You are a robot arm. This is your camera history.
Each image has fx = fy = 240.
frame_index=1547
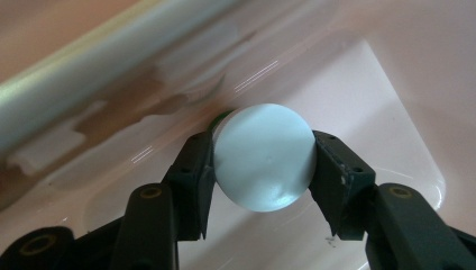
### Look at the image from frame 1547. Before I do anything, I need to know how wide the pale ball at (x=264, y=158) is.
About 3.7 cm

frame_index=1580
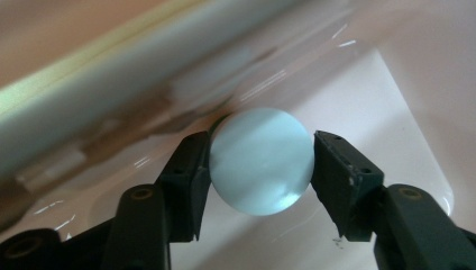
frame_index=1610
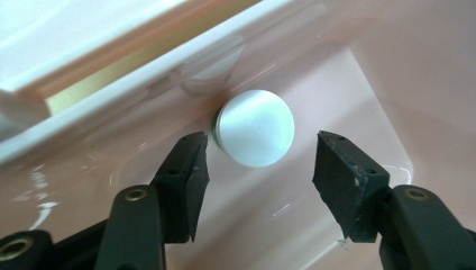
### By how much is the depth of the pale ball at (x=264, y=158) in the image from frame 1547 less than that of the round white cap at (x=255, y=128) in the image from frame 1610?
3.8 cm

